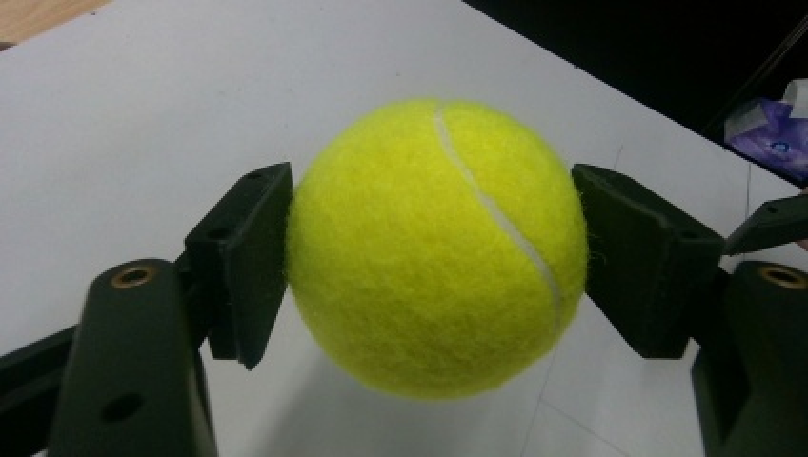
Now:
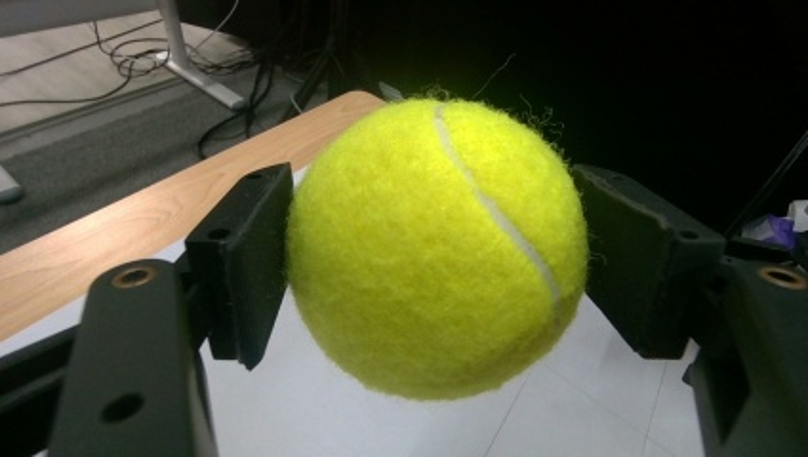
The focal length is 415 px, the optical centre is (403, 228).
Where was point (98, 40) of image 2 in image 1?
out of view
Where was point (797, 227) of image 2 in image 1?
[795, 113]
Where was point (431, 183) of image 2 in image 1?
moved
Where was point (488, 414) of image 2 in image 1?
out of view
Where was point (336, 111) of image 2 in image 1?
out of view
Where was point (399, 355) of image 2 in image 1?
moved
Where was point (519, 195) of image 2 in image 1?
moved
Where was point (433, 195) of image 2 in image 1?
moved
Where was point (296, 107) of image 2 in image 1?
out of view
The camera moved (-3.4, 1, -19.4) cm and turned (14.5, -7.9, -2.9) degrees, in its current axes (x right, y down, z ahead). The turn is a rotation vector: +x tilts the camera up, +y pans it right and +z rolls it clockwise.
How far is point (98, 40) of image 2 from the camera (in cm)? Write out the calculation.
Same point in image 1: out of view, so can't triangulate
Estimated depth ≈ 186.4 cm
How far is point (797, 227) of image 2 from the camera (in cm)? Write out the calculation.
Same point in image 1: (795, 113)
Lens distortion: small
Without the rotation = (795, 113) rotated by (-14.5, 7.9, 2.9) degrees = (906, 235)
Disparity in x = 906 - 797 = 109 px
Pixels from centre = 906 - 403 = 503 px
Depth = (focal length × move right - pixels from centre × move ahead) / disparity = (415 × (-3.4) - 503 × (-19.4)) / 109 = (-1411 - (-9758.2)) / 109 = 8347.2 / 109 = 76.6 cm
